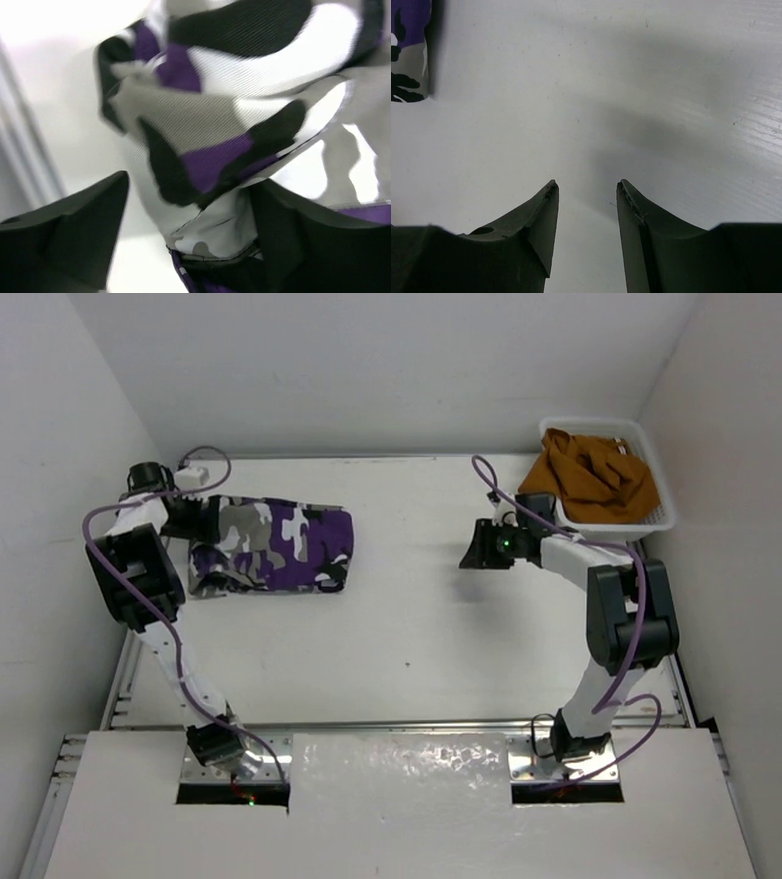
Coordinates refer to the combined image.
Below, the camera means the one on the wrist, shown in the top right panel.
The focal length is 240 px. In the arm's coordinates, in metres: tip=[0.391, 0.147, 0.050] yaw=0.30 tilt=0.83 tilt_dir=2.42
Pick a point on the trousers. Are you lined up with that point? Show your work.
Trousers: at (406, 49)
Spot straight below the gripper: (621, 170)
Offset right in the image ~ -0.243 m
Offset up in the image ~ 0.121 m
Image right, in the arm's axes = (cos(yaw), sin(yaw)) = (cos(0.30), sin(0.30)) = (0.955, 0.296)
Image up, in the arm's axes = (-sin(yaw), cos(yaw)) = (-0.296, 0.955)
Move = offset right * image right + offset up * image up = -0.243 * (0.955, 0.296) + 0.121 * (-0.296, 0.955) = (-0.268, 0.044) m
Target = tip + move = (0.391, 0.147) + (-0.268, 0.044) = (0.123, 0.191) m
Distance to move = sqrt((-0.268)**2 + 0.044**2) = 0.272 m
Lined up (within 0.02 m)? 0.272 >= 0.02, so no
